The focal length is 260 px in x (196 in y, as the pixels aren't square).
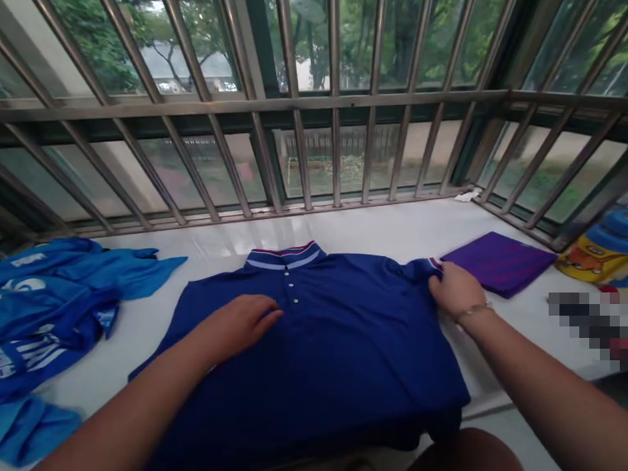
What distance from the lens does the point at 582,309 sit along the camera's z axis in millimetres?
481

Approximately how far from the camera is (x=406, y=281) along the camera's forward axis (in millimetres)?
582

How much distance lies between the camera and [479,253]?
1.976 feet

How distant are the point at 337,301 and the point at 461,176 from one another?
2.654ft

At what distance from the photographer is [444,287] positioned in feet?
1.47

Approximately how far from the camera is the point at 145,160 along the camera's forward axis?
2.193 feet

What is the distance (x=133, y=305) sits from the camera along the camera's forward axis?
2.015 ft

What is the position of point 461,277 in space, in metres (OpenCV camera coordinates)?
(0.265, 0.098, 0.444)

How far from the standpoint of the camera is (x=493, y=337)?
35.3cm

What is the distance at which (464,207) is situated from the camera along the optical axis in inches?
32.09

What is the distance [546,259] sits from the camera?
0.58 metres

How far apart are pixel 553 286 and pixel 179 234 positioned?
40.48 inches

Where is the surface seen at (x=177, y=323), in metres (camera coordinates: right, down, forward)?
(-0.264, 0.225, 0.544)

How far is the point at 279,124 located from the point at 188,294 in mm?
603

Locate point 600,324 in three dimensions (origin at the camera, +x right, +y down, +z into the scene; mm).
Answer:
(549, 225, 460)

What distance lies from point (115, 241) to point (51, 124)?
43.3 cm
